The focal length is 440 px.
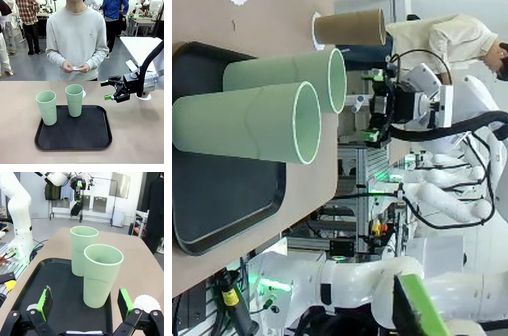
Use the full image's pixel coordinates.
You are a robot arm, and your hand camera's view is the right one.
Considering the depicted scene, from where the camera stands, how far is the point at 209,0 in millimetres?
536

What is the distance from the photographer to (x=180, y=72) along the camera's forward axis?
0.480 meters

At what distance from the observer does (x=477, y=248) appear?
144.12 inches

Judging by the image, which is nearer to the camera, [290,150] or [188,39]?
[290,150]

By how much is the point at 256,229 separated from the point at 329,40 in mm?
489

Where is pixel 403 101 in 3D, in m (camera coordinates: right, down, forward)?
(0.120, -0.123, 0.812)

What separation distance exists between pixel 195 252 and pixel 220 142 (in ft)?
0.503

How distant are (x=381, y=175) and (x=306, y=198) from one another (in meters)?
1.404

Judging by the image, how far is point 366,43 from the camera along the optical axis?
974 mm

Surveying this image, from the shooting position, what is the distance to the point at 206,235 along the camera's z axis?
1.862ft

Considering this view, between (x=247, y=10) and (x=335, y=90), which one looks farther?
(x=247, y=10)

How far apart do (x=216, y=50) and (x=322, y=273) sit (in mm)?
621

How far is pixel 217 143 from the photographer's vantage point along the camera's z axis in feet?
1.492

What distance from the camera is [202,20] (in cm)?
52.7

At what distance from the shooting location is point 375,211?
2.251m

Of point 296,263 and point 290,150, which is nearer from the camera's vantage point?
point 290,150

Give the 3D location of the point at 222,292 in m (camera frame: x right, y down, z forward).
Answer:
(-0.227, 0.252, 0.829)
